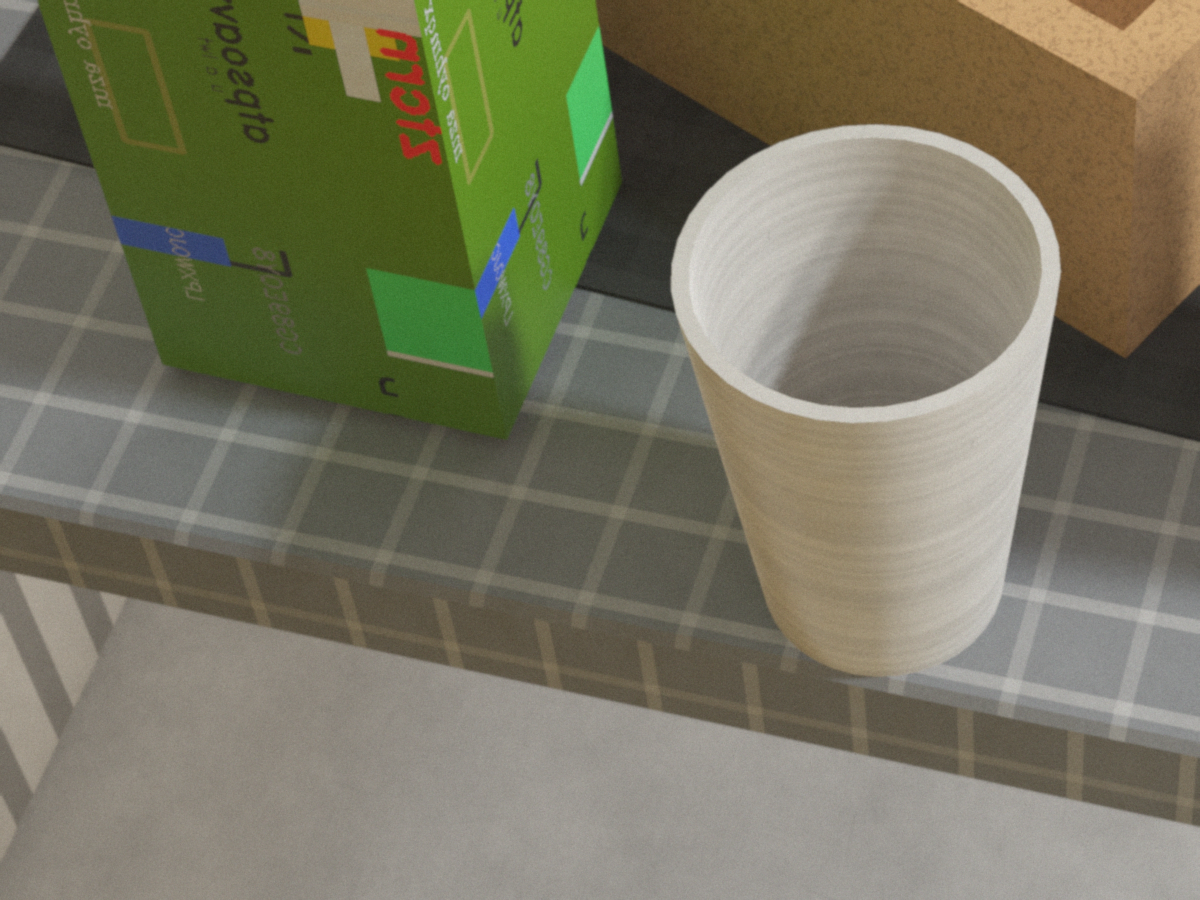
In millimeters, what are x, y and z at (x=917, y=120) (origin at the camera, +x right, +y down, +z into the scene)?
(63, -65, 632)

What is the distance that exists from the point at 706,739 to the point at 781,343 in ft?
3.166

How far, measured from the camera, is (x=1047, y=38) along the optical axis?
58.7 cm

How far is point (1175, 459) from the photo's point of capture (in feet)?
2.037

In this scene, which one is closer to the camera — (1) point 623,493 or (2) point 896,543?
(2) point 896,543

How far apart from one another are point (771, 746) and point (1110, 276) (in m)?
0.928

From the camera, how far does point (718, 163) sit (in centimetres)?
67.8

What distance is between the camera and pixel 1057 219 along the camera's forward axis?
0.620 m

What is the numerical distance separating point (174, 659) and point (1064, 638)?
1.045m

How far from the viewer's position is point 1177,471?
619 millimetres

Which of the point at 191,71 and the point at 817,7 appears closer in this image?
the point at 191,71

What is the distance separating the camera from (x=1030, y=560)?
2.002 ft

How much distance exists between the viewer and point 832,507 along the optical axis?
54.5 centimetres

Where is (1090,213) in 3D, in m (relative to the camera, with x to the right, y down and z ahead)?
(0.094, -0.045, 0.610)

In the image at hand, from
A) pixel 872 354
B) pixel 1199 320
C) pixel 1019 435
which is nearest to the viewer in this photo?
pixel 1019 435

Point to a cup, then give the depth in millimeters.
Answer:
[866,322], 589 millimeters

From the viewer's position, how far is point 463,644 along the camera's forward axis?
2.076 ft

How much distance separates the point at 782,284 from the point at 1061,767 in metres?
0.107
